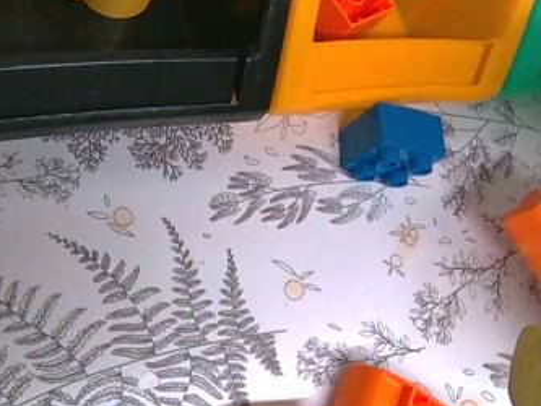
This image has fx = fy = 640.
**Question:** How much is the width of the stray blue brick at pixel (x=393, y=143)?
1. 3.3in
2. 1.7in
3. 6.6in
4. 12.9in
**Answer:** 2. 1.7in

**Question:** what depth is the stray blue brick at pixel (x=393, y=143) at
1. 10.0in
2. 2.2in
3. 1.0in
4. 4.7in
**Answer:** 1. 10.0in

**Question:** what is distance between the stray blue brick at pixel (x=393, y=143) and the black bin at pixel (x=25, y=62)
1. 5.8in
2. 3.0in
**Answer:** 1. 5.8in

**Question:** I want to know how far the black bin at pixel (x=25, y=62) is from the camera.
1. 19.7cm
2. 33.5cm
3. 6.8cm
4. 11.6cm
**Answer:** 1. 19.7cm

